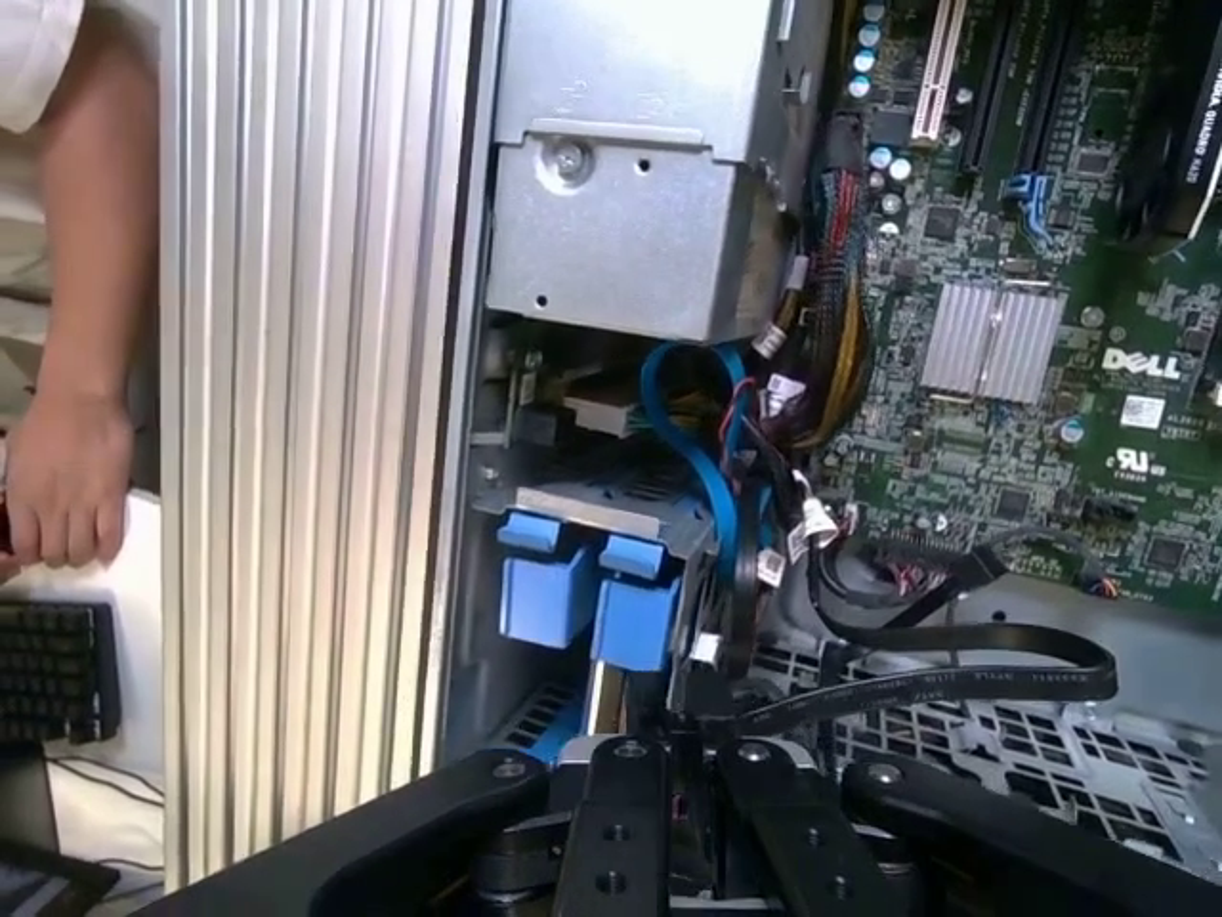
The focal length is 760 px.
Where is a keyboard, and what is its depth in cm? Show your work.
Location: (58, 644)
Opposite edges: (60, 602), (60, 738)
Size in the image = 738 − 602 = 136 px
Physical size ≈ 12.4 cm
Depth = focal length × physical size ÷ size in the image = 760 × 12.4 ÷ 136 = 69.3 cm
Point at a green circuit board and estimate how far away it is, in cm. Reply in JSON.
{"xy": [1121, 430], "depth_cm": 29.0}
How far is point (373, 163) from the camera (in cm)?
38.8
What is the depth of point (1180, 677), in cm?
31.3
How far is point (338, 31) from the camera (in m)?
0.381
